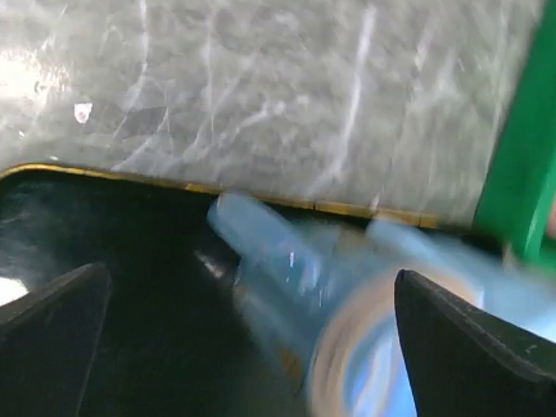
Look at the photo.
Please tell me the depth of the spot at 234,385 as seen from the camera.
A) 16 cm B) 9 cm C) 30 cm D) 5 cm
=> C
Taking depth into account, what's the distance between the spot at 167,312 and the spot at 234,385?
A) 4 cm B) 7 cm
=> B
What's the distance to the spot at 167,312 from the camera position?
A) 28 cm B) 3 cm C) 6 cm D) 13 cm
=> A
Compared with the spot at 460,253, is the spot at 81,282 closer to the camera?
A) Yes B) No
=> A
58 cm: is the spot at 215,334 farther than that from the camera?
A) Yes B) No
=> B
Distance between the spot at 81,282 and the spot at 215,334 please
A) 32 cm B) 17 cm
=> B
